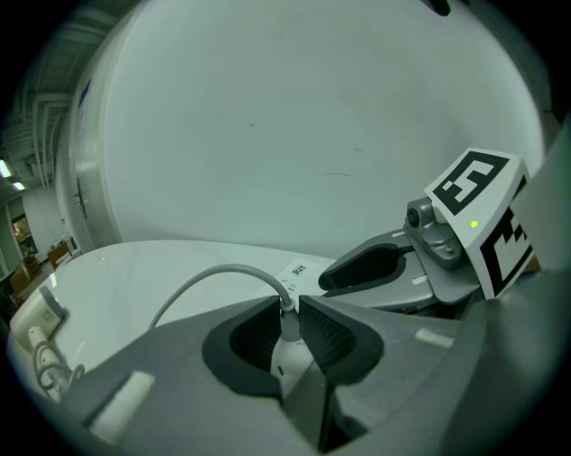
> Estimate the camera's range to the surface at (191, 220).
roughly 30.0 cm
> depth from camera for the surface at (315, 271)
roughly 19.3 cm
> Hey, which is nearer the camera, the surface at (175, 273) or the surface at (181, 248)?
the surface at (175, 273)
> For the surface at (209, 199) and the surface at (278, 123), which is farther from the camera?
the surface at (209, 199)
> How much distance separates the camera from the surface at (259, 107)?
roughly 19.5 cm
